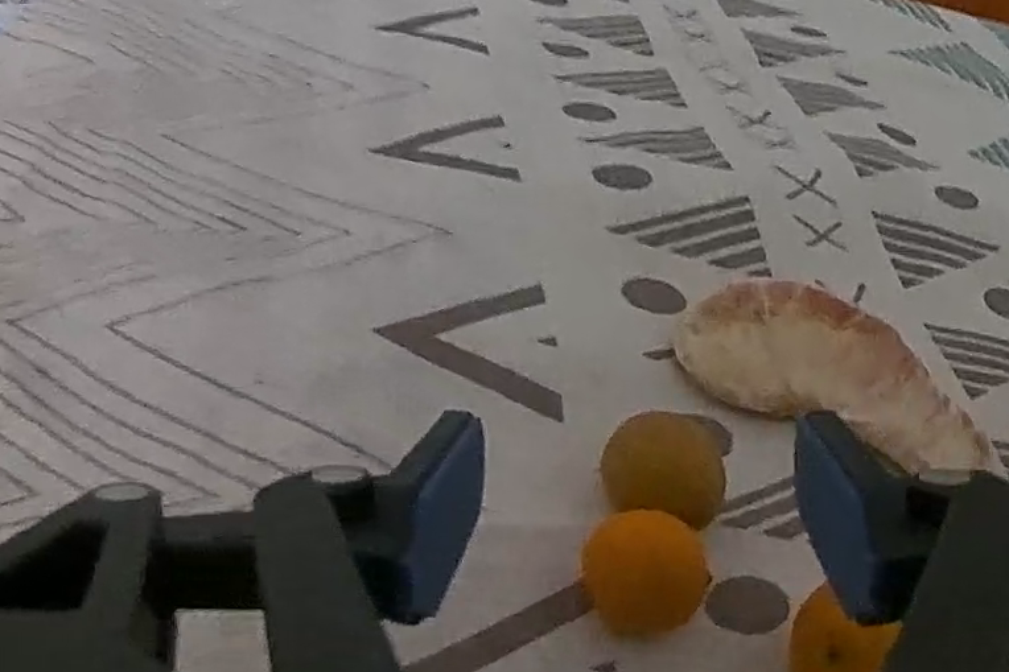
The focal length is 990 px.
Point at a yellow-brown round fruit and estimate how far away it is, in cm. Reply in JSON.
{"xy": [658, 460], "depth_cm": 19.7}
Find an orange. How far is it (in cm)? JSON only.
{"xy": [643, 567], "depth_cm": 17.5}
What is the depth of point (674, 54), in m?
0.399
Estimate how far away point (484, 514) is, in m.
0.194
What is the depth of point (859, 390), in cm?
24.0
